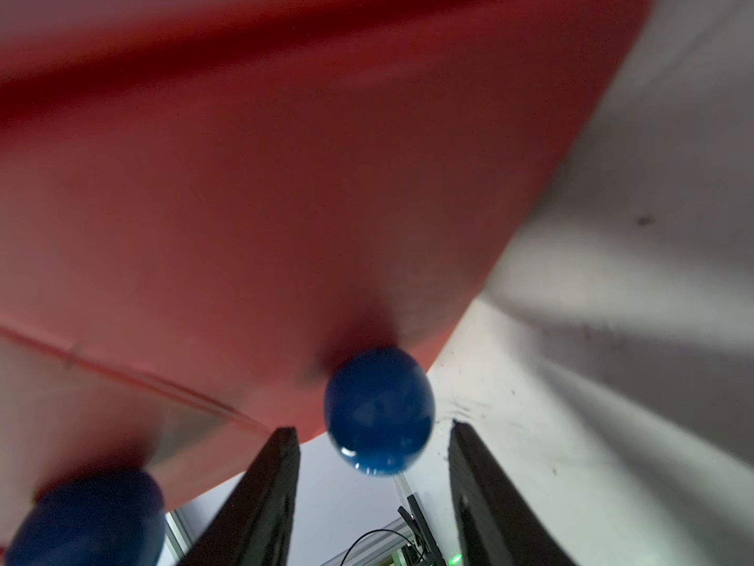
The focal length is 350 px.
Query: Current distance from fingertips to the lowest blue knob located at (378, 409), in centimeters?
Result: 1.6 cm
